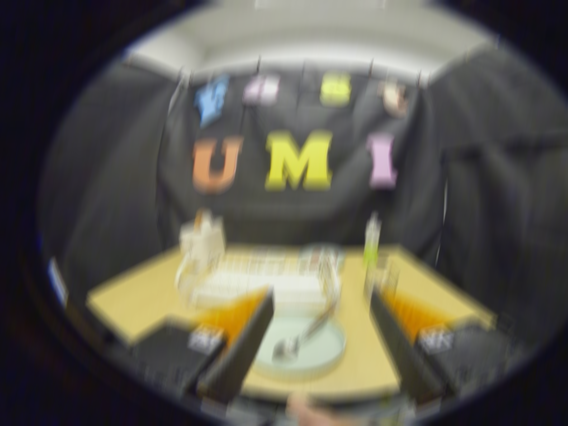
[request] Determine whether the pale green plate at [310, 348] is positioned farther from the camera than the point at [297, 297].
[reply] No.
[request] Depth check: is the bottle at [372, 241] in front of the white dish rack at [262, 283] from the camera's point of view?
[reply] No.
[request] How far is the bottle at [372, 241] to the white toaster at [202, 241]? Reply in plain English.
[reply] roughly 65.3 centimetres
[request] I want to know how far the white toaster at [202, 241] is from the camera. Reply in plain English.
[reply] Approximately 67.7 centimetres.
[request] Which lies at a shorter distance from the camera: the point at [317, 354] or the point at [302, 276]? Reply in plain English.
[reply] The point at [317, 354] is nearer.
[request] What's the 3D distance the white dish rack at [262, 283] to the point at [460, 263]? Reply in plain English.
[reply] About 96.5 centimetres, straight-line.
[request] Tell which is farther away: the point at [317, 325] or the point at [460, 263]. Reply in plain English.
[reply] The point at [460, 263] is further away.
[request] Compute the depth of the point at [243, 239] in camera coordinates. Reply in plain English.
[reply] Looks like 103.4 centimetres.
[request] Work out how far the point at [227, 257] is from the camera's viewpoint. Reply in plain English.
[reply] I'd say 64.2 centimetres.
